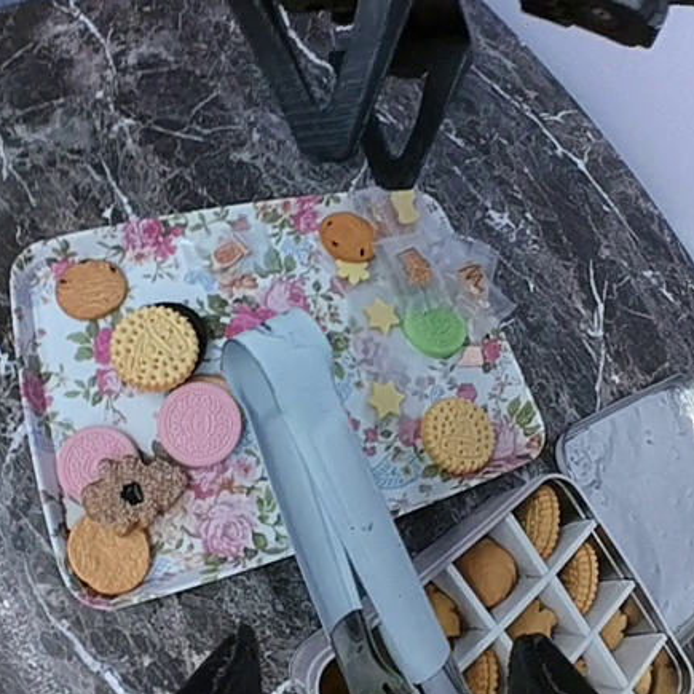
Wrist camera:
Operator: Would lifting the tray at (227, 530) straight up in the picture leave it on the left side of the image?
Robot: Yes
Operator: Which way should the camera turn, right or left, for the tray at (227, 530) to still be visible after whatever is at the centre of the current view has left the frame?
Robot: Left
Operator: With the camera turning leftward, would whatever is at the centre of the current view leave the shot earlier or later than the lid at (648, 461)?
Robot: Later
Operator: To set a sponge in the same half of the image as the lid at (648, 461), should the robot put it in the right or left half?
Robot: Right
